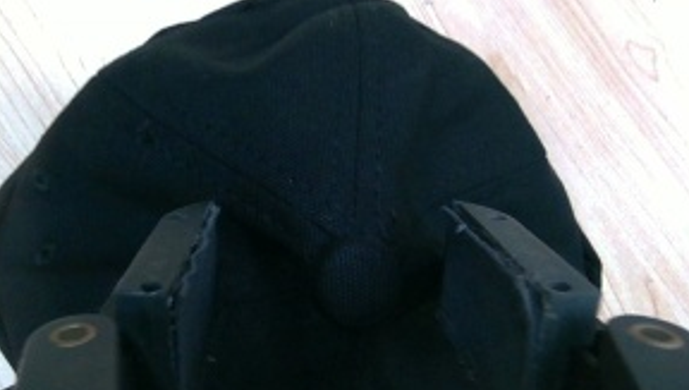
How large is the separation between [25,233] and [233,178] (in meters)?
0.068

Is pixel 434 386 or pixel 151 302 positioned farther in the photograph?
pixel 434 386

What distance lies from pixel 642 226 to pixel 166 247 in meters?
0.224

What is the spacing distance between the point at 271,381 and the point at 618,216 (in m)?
0.191

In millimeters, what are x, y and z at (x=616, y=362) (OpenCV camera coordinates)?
(32, 20, 65)

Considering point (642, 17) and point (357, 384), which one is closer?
point (357, 384)

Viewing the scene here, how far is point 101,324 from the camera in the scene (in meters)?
0.066

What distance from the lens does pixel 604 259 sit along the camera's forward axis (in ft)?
0.773

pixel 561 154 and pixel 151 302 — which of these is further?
pixel 561 154

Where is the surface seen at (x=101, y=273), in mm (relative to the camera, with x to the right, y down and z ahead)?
(-57, 19, 116)

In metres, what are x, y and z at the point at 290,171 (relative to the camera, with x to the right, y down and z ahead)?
(-0.011, -0.005, 0.099)

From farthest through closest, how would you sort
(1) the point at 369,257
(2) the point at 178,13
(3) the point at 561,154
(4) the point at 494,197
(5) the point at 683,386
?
(3) the point at 561,154 → (2) the point at 178,13 → (4) the point at 494,197 → (1) the point at 369,257 → (5) the point at 683,386

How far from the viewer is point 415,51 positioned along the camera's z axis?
0.394 ft

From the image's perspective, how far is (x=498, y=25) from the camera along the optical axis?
0.230 meters

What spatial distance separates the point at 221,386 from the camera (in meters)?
0.100

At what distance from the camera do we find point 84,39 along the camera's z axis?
0.193 meters

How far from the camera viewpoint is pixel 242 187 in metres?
0.100

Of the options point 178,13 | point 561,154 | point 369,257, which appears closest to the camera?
point 369,257

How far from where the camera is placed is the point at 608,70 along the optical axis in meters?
0.240

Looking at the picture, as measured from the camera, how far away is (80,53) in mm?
192

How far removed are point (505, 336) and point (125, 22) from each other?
18.2 cm

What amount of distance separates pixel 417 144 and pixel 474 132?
0.021 metres

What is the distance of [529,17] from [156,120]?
0.183 m
